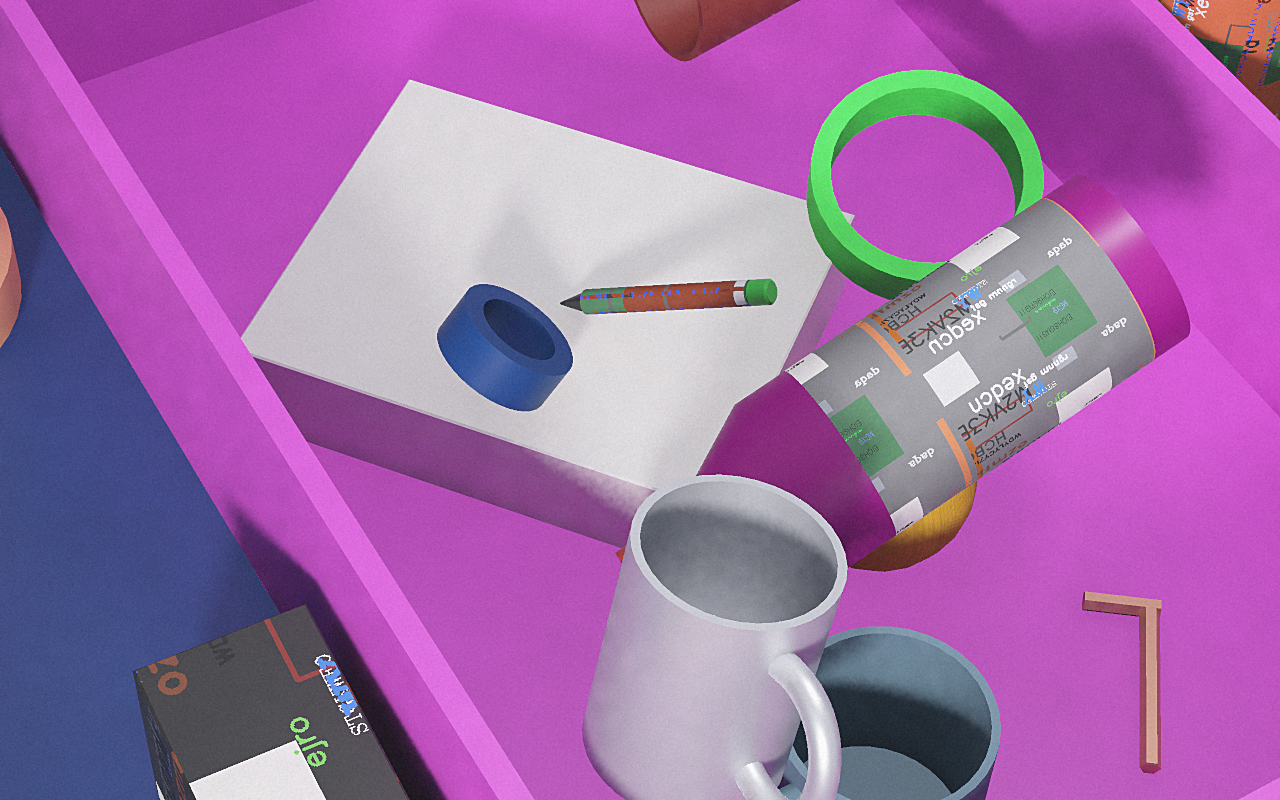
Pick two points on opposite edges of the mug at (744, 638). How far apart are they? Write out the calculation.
True size ≈ 7.0 cm
Edges: (604, 635), (825, 641)
Size in pixels = √((825 − 604)² + (641 − 635)²) = 221 px
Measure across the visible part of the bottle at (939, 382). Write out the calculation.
True size ≈ 6.8 cm
Edges: (885, 303), (997, 466)
Size in pixels = √((997 − 885)² + (466 − 303)²) = 198 px
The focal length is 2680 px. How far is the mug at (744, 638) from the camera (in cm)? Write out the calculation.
Depth = focal length × true size ÷ size in pixels = 2680 × 7.0 ÷ 221 = 84.9 cm
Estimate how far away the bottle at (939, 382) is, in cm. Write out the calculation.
Depth = focal length × true size ÷ size in pixels = 2680 × 6.8 ÷ 198 = 92.0 cm
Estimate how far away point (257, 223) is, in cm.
112.6
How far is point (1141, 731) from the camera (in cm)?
97.5
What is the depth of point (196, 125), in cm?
116.2
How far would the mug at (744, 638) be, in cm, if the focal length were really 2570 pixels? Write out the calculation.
Depth = focal length × true size ÷ size in pixels = 2570 × 7.0 ÷ 221 = 81.4 cm
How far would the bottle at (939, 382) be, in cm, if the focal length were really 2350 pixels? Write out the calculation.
Depth = focal length × true size ÷ size in pixels = 2350 × 6.8 ÷ 198 = 80.7 cm
